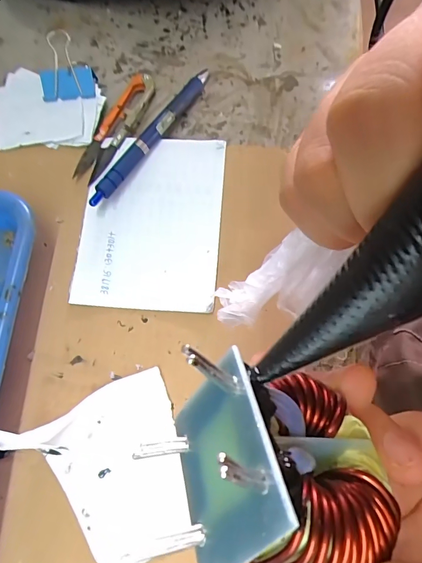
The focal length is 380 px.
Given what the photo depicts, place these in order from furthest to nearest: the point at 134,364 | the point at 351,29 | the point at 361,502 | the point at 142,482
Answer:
the point at 351,29
the point at 134,364
the point at 142,482
the point at 361,502

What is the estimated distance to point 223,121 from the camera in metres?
0.300

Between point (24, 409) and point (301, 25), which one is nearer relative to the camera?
point (24, 409)

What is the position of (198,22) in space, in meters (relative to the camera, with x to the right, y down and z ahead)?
(-0.011, -0.220, 0.327)

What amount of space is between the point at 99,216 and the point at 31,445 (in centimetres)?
14.9

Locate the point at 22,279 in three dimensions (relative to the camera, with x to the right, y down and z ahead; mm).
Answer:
(-113, -1, 229)

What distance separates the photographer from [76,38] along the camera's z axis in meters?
0.327

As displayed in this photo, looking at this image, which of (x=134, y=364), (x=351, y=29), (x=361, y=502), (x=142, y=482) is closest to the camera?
(x=361, y=502)

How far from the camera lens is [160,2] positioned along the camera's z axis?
0.333 m

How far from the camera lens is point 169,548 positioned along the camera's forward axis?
0.686 feet

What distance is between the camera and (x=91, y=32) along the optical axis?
331 mm

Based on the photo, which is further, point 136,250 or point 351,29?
point 351,29

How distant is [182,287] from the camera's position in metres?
0.252

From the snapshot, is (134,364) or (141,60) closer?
(134,364)

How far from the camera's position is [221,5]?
1.088 ft

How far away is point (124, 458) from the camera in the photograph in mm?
225

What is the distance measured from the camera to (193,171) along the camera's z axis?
10.94 inches

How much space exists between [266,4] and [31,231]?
27.9 cm

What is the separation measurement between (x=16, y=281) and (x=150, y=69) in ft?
0.680

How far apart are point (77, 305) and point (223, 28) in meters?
0.261

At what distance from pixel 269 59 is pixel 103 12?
15.3cm

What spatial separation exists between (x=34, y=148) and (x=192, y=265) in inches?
6.16

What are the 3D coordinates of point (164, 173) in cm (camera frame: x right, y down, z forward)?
(-3.3, -7.8, 27.8)
